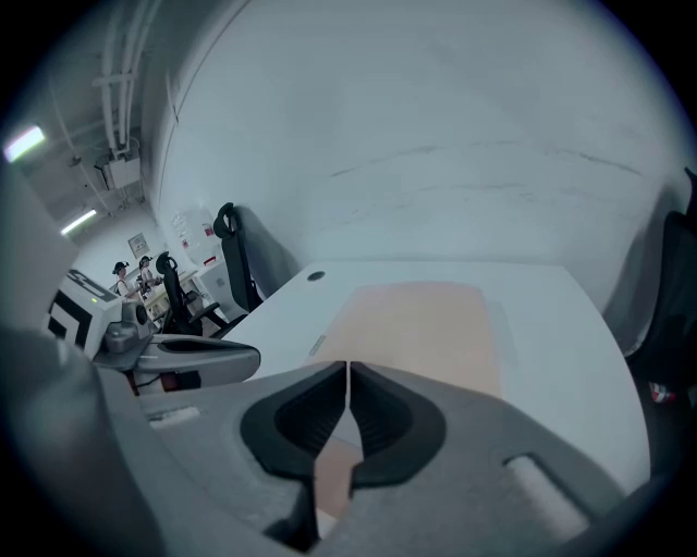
Operator: Looking at this photo, is the spot at pixel (257, 214) or the spot at pixel (218, 207) farther from where the picture was taken?
Robot: spot at pixel (218, 207)
Operator: What's the camera's distance to the spot at pixel (459, 212) (mm)? Roughly is fine.
Robot: 379
Operator: Depth to the spot at pixel (322, 193), please. (Unit: mm) Roughly is fine.
Robot: 531
